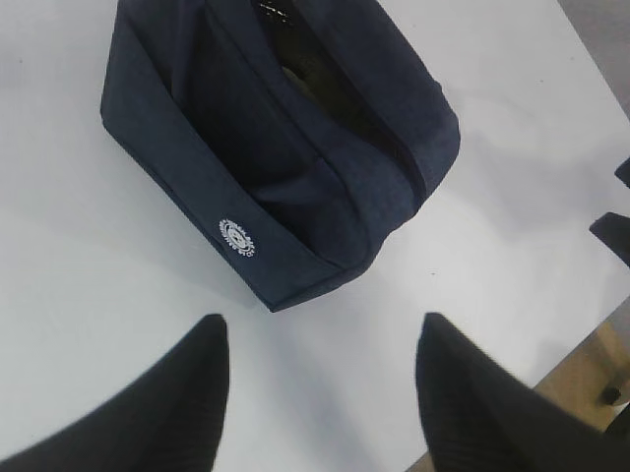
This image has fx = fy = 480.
Find the distance between the small round white printed logo at (x=236, y=239) and the camera. Roughly is fine. Approximately 14 in
quick q: the spot at pixel (x=198, y=341) farther from cam than the spot at pixel (x=592, y=116)? No
Going by depth from the camera, is the spot at pixel (x=547, y=419) the nearer one relative to the spot at pixel (x=326, y=239)? Yes
